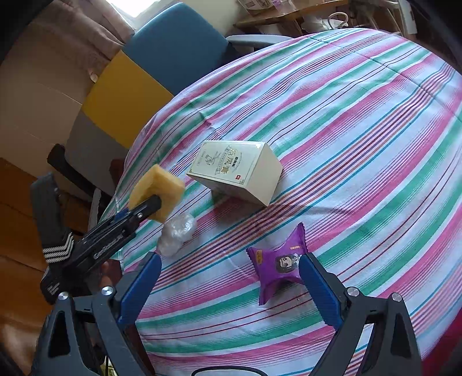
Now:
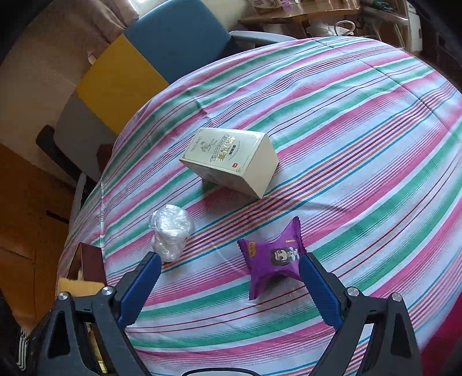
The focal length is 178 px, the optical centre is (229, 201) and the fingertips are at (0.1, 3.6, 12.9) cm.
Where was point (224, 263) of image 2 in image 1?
[236, 271]
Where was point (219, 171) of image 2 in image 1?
[223, 183]
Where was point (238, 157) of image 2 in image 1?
[240, 168]
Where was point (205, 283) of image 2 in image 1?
[219, 290]
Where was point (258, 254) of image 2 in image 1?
[265, 262]
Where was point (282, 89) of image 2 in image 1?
[282, 92]
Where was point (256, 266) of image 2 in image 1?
[263, 273]
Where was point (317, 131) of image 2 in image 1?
[318, 133]
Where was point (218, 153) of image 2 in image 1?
[222, 166]
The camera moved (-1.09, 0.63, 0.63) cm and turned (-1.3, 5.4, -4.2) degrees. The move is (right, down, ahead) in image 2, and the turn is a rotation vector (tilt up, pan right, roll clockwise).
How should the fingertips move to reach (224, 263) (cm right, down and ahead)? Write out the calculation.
Match in image 1: (236, 271)
Lens distortion: small
Without the rotation = (236, 271) rotated by (1.3, -5.4, 4.2) degrees = (214, 266)
Parallax in x = 214 - 224 = -10 px
Pixels from centre = 214 - 229 = -15 px
Depth = (focal length · move right - pixels from centre · move ahead) / parallax = (178 · (-1.09) - (-15) · 0.63) / (-10) = (-194.02 - (-9.45)) / (-10) = -184.57 / (-10) = 18.5 cm
Right of the camera ≈ -0.6 cm
Down from the camera ≈ 6.7 cm
From the fingertips = (right, down, depth) - fingertips = (-0.6, 6.7, 18.5) - (0.1, 3.6, 12.9) = (-0.7, 3.1, 5.6) cm
Between the fingers? no
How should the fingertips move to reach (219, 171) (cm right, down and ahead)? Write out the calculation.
Match in image 1: (223, 183)
Lens distortion: small
Without the rotation = (223, 183) rotated by (1.3, -5.4, 4.2) degrees = (208, 178)
Parallax in x = 208 - 219 = -11 px
Pixels from centre = 208 - 229 = -21 px
Depth = (focal length · move right - pixels from centre · move ahead) / parallax = (178 · (-1.09) - (-21) · 0.63) / (-11) = (-194.02 - (-13.23)) / (-11) = -180.79 / (-11) = 16.4 cm
Right of the camera = (x - centre x) · depth / focal length = (219 - 229) · 16.4 / 178 = -0.9 cm
Down from the camera = (y - centre y) · depth / focal length = (171 - 201) · 16.4 / 178 = -2.8 cm
From the fingertips = (right, down, depth) - fingertips = (-0.9, -2.8, 16.4) - (0.1, 3.6, 12.9) = (-1.0, -6.4, 3.5) cm
Between the fingers? no
